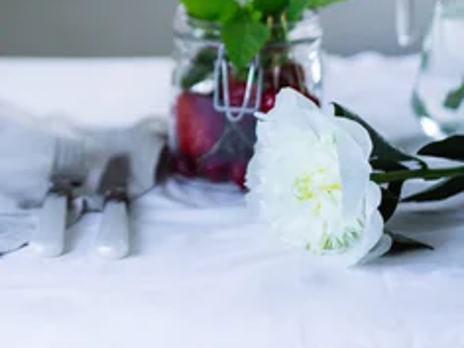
Tell me which of the spot at (x=370, y=81) and the spot at (x=138, y=272) sits nearer to the lens. Answer: the spot at (x=138, y=272)
Of the spot at (x=225, y=124) and the spot at (x=152, y=315), which sits deeper in the scene? Answer: the spot at (x=225, y=124)
I need to know if the metal fork near (x=59, y=197) is closer than 0.8m to the camera. Answer: nope
